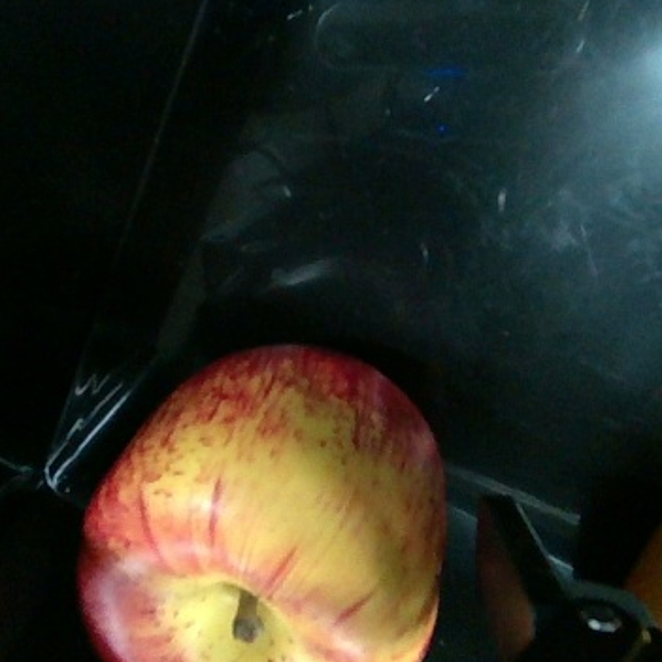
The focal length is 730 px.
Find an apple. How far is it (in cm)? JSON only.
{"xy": [261, 553], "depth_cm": 11.7}
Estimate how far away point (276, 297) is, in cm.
17.7
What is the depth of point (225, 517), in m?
0.119
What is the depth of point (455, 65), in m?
0.153
